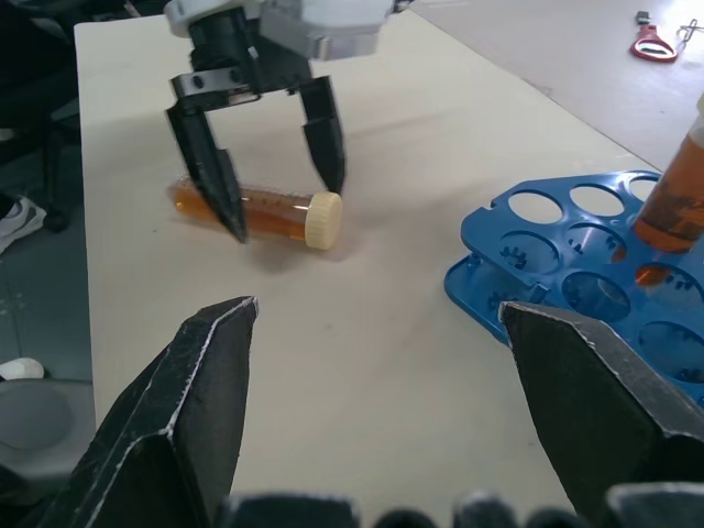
How far apart are the rack at [583, 285] and the tube at [257, 212] in real space, point to point (inches)? Spell it out.
=> seven inches
Depth to the tube at [257, 212], please. [inches] Spell it out.
=> ten inches
For my depth test, please say which of the point at [425, 260] and the rack at [583, 285] is the farther object.
=> the point at [425, 260]
For this image, determine the depth of the point at [430, 272]. [inches] Spell it out.
=> ten inches
From where this photo was taken, how far away is the point at [91, 224] (inches)? Spell it out.
=> eleven inches
Estimate the true distance between the point at [91, 224] and the point at [615, 194]. [inches] Spell it out.
=> twelve inches
